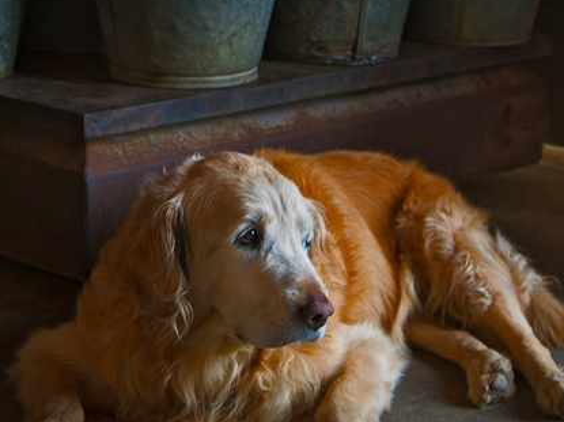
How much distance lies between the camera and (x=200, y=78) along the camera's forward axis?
14.3 feet

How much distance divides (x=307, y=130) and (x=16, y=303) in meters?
1.40

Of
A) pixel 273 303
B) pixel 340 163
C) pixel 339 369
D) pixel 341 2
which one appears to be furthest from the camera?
pixel 341 2

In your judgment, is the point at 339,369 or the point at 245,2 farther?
the point at 245,2

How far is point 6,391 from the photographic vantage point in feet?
11.4

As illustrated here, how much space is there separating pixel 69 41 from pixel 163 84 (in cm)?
80

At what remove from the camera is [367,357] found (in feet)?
11.0

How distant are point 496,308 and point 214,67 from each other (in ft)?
4.80

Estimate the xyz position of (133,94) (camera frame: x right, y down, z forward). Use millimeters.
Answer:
(-561, -443, 4250)

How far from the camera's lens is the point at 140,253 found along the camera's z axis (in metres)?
3.03

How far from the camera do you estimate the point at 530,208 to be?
5320 mm

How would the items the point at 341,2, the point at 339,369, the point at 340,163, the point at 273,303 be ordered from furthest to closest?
the point at 341,2 → the point at 340,163 → the point at 339,369 → the point at 273,303

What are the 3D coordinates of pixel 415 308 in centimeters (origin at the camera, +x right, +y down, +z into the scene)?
(47, 35, 394)

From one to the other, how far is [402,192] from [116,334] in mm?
1403

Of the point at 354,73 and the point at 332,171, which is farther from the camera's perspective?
the point at 354,73

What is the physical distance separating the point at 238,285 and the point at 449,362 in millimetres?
1122

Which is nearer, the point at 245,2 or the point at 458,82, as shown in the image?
the point at 245,2

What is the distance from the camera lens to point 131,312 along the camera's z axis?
3.08m

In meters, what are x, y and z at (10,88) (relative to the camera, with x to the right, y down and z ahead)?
(-1.04, -0.47, 4.32)

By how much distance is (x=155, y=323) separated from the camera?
10.00 ft

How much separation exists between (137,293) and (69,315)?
109 centimetres

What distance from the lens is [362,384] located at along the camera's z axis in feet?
10.6

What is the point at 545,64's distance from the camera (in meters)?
6.27
